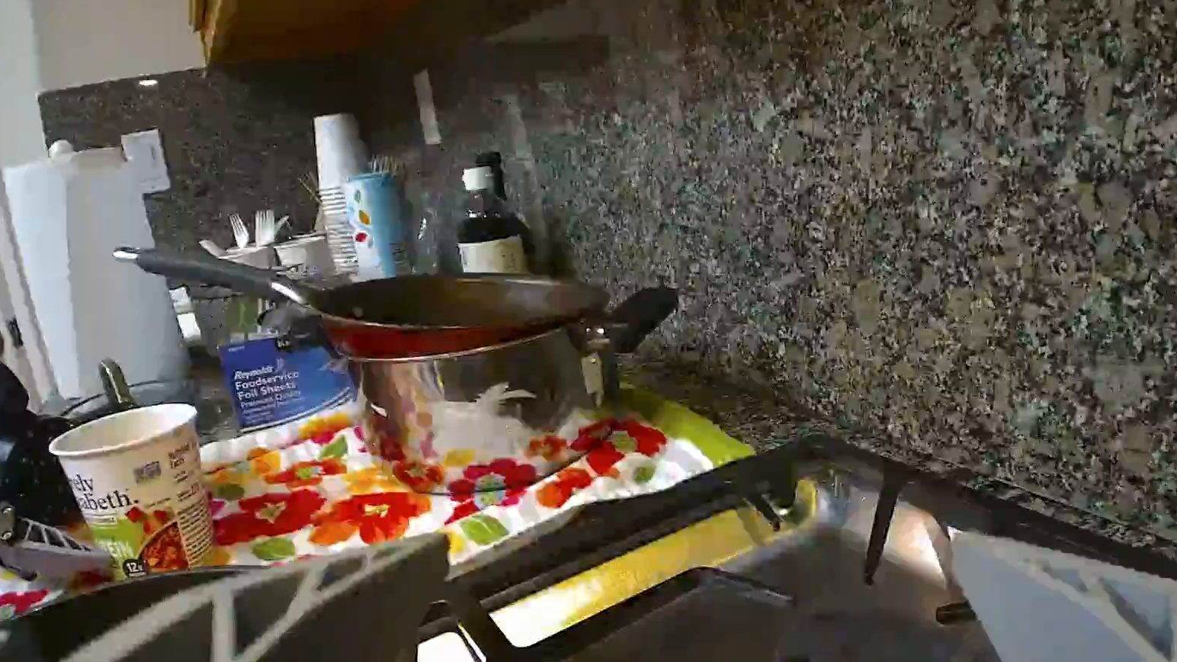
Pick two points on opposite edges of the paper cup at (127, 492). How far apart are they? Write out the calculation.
Actual size: about 7.6 cm
Endpoints: (76, 500), (204, 482)
Apparent size = sqrt((204 - 76)^2 + (500 - 482)^2) = 129 px
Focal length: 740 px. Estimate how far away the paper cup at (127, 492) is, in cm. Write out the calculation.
Distance = focal length * actual size / apparent size = 740 * 7.6 / 129 = 43.6 cm
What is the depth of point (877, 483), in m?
0.404
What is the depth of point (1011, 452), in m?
0.429
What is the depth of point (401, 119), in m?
1.277
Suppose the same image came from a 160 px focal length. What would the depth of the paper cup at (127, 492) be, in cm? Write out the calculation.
Distance = focal length * actual size / apparent size = 160 * 7.6 / 129 = 9.4 cm
